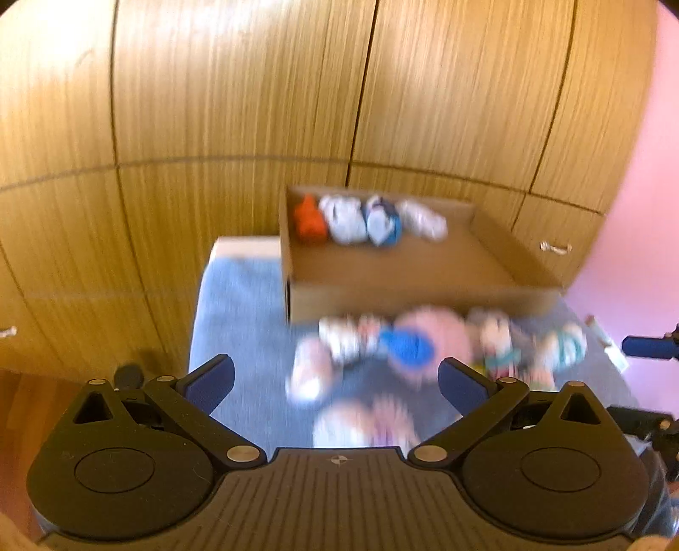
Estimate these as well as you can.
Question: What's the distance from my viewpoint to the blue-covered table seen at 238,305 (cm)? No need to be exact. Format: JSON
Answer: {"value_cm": 29}

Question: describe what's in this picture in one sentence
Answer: A robot gripper is in front of a blue-covered surface with small soft toys scattered on it and an open box holding a few more, with wood-grain panels behind.

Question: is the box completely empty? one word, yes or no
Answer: No

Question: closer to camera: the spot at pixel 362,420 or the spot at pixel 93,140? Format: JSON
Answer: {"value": "spot at pixel 362,420"}

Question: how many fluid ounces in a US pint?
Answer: A US pint is 16 US fluid ounces.

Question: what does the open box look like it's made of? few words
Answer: Brown cardboard

